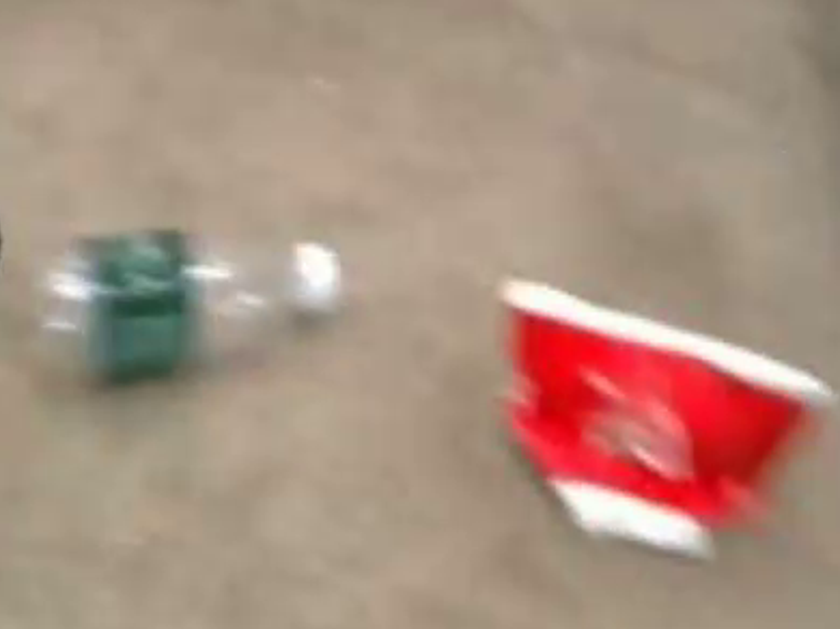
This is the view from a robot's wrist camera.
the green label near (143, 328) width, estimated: 5.5 cm
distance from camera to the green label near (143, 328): 58.9 cm
